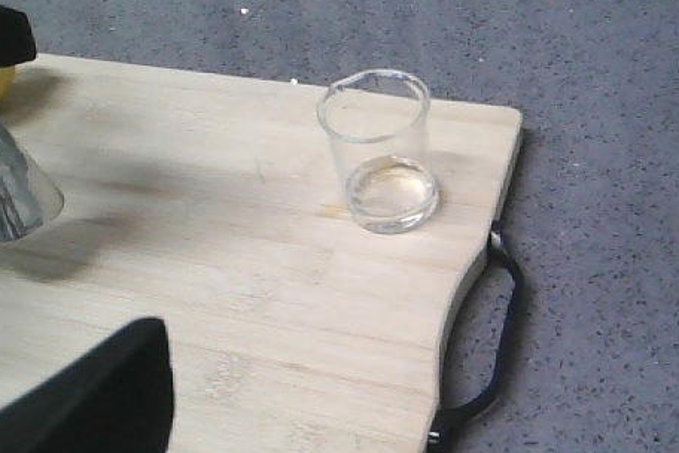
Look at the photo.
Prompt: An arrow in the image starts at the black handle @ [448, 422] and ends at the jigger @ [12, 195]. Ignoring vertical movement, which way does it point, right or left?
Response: left

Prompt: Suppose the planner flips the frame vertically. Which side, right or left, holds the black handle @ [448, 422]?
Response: right

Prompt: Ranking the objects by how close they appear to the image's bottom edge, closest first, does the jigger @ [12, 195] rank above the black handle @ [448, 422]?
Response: no

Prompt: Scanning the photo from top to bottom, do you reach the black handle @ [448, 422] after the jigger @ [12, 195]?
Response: yes

